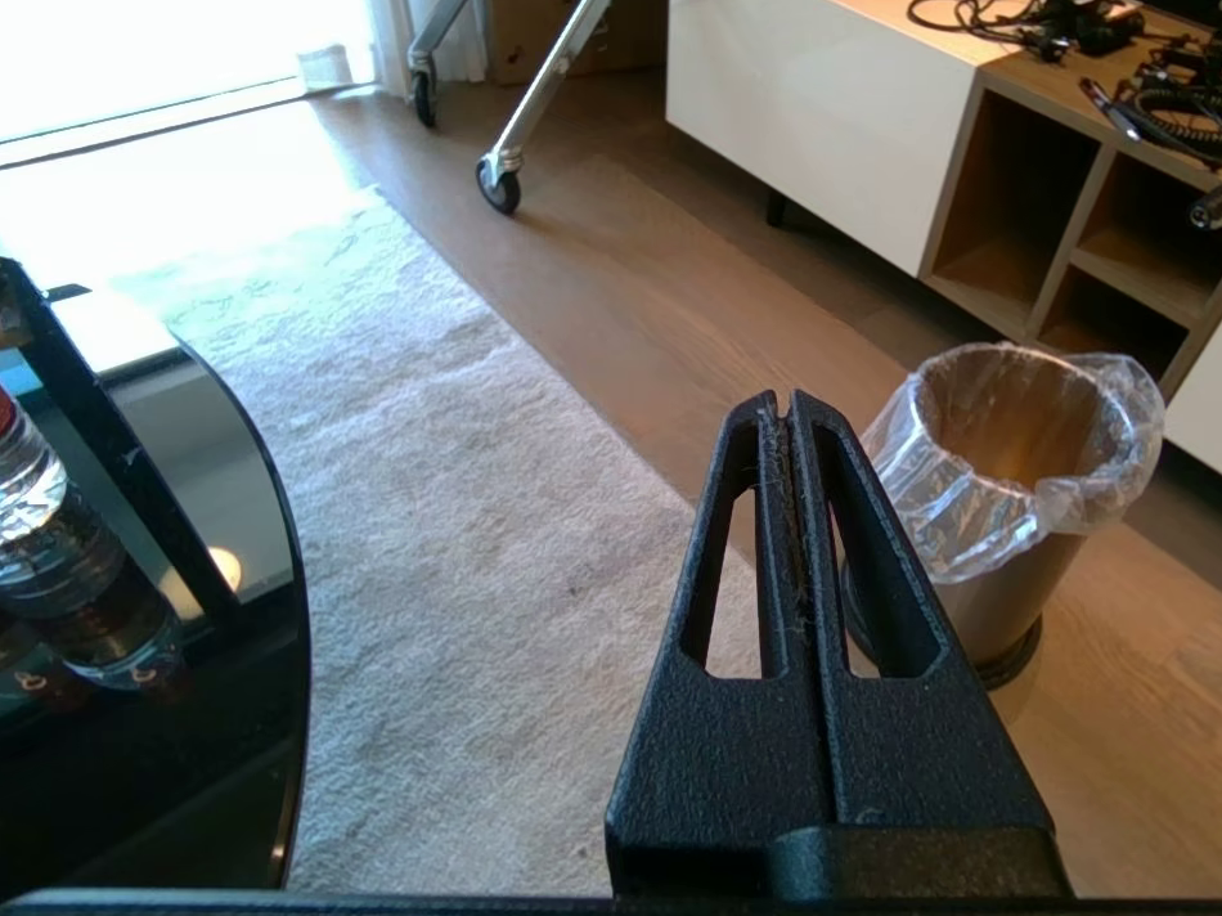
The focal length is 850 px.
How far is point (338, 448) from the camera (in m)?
1.080
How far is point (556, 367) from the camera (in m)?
1.218
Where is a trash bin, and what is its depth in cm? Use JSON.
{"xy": [1015, 431], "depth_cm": 85.0}
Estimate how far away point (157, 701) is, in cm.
38.4
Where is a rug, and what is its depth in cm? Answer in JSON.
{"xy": [495, 528], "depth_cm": 100.8}
